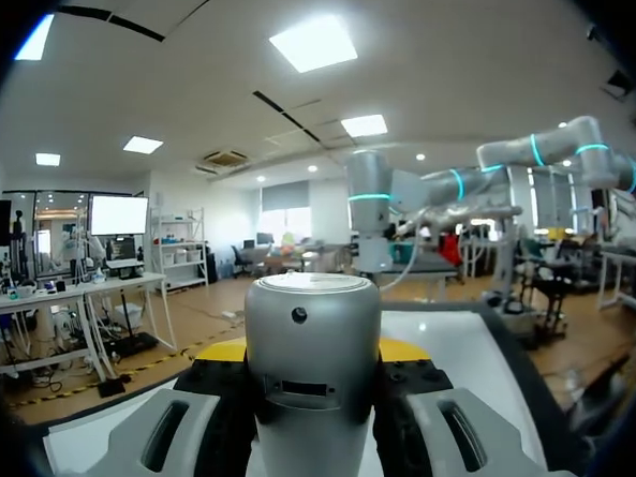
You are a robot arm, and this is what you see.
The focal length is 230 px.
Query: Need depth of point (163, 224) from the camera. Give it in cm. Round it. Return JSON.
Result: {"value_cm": 406}
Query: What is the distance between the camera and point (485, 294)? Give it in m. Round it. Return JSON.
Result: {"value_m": 1.90}
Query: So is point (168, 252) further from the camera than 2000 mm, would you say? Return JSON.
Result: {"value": true}
